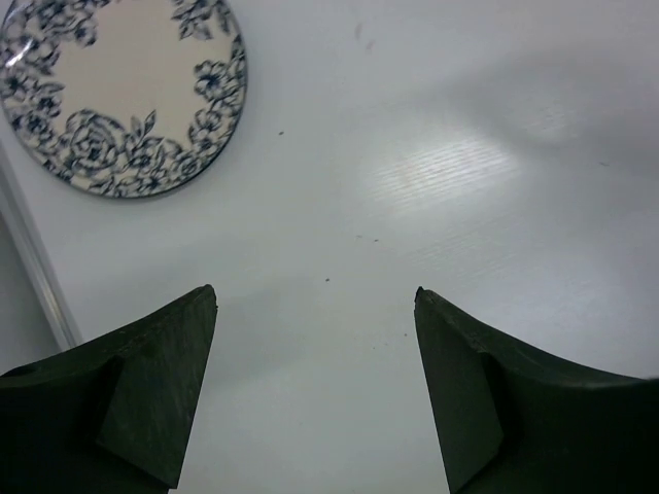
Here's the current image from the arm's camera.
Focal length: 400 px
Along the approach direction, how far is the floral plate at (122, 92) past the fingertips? 26.2 centimeters
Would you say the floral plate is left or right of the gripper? left
